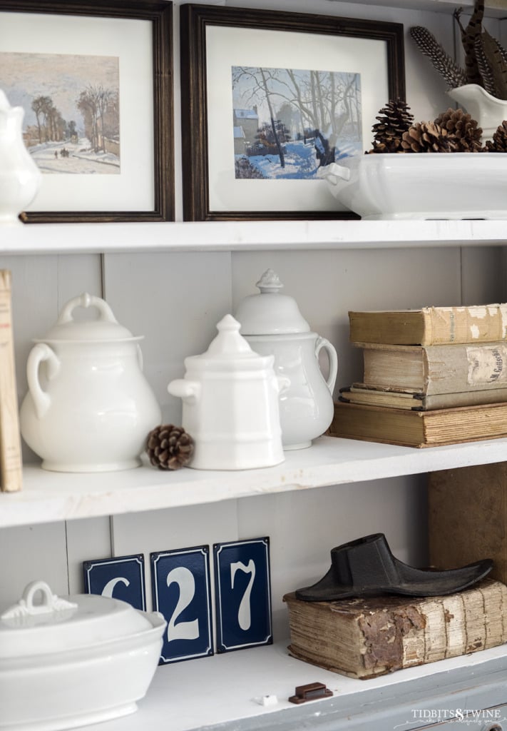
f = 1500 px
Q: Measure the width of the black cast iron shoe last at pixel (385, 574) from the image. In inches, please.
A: 2.7 in
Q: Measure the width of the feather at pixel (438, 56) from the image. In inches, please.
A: 0.9 in
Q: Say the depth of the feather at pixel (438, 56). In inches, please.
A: 72.2 in
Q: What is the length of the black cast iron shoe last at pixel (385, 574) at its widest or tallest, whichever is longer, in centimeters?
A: 21.6 cm
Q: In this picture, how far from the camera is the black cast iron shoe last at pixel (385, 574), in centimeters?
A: 171.2 cm
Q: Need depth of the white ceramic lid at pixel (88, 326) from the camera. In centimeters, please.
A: 158.5 cm
